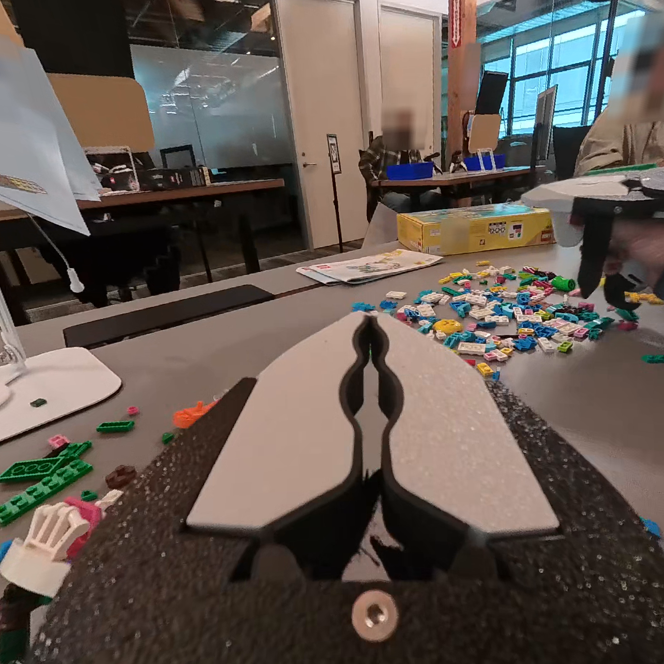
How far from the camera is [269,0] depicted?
3.75 metres

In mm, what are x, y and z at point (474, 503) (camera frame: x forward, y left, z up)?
(64, -25, -30)

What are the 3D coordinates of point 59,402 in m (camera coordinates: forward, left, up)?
(0.350, 0.223, -0.060)

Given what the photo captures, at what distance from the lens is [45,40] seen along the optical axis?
1305 mm

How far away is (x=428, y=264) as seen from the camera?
25.47 inches

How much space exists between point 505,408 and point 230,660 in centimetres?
6.7

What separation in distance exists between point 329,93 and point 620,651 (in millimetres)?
4956

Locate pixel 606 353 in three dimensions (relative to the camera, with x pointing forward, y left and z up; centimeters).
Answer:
(31.7, -24.2, -1.9)

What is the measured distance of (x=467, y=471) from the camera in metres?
0.07

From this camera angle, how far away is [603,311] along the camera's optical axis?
0.40m

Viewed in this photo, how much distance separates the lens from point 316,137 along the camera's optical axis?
431.8 cm

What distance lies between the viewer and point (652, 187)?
0.30m

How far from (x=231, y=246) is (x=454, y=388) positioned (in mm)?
4384

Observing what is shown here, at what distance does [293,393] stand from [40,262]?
4.07 m

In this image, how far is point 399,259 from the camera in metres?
0.70

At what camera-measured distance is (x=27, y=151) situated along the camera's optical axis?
1.169ft
